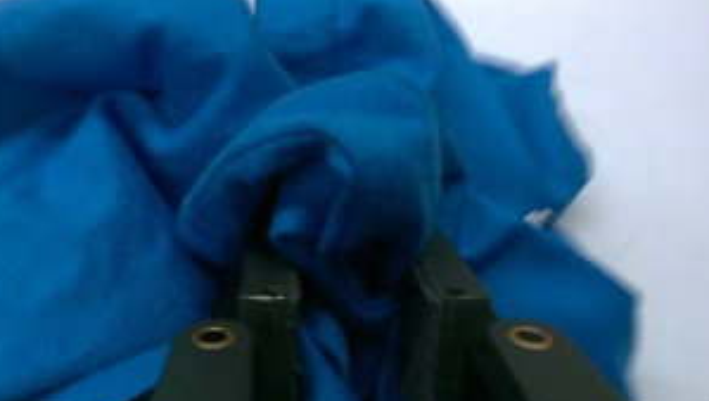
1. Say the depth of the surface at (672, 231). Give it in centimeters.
16.7
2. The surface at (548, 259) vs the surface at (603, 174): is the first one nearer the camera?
yes
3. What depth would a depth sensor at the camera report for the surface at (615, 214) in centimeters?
16.9
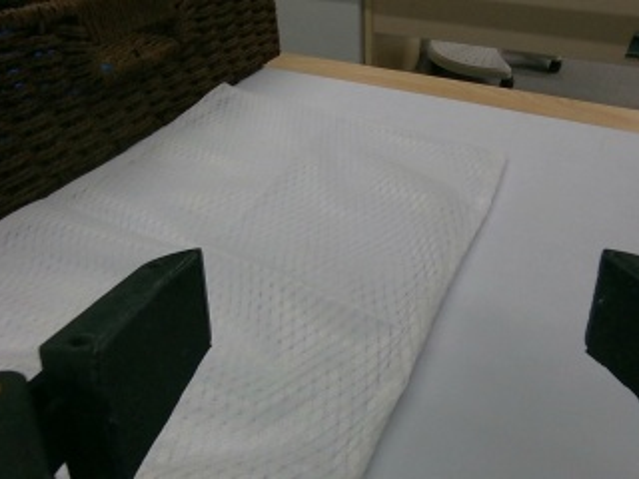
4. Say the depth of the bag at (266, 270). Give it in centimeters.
25.7
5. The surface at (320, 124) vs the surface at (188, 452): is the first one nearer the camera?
no
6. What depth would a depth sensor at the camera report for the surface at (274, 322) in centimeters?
22.9
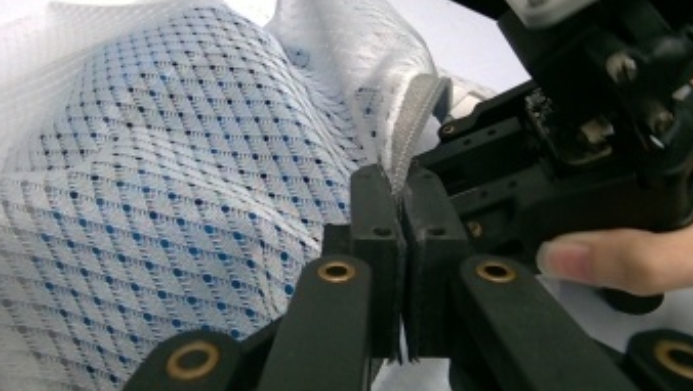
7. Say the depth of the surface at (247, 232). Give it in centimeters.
12.3
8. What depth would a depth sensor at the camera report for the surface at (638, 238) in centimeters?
13.0
